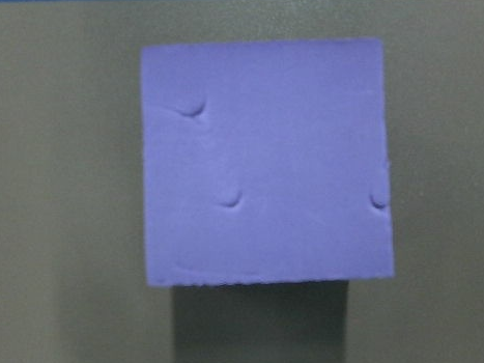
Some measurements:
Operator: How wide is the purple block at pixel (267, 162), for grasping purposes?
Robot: The purple block at pixel (267, 162) is roughly 6.0 centimetres across.
